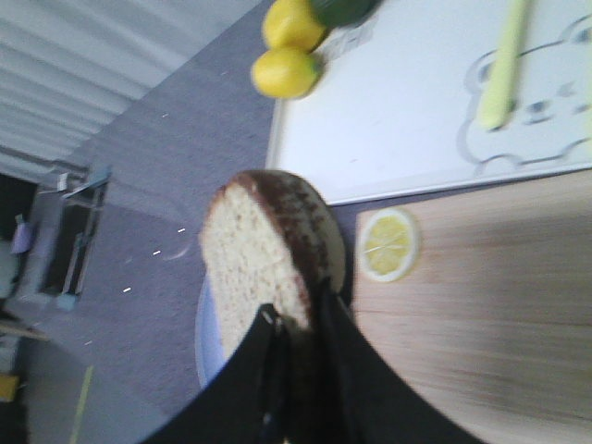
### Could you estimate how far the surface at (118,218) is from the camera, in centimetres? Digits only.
94.3

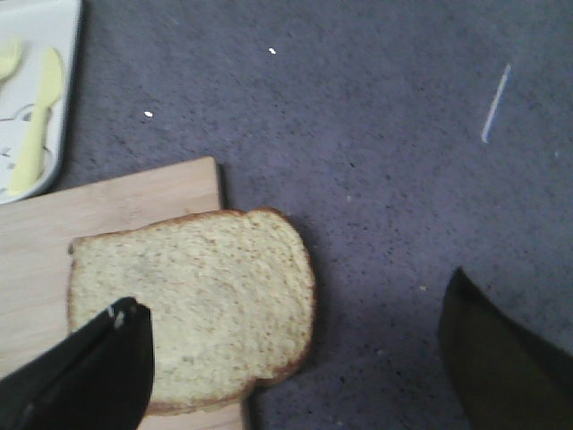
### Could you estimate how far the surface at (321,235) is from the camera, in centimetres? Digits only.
29.9

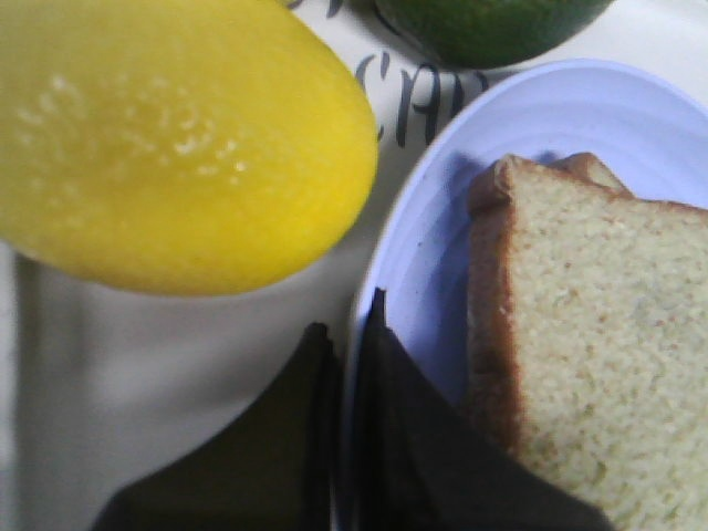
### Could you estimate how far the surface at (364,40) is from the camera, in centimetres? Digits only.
17.1

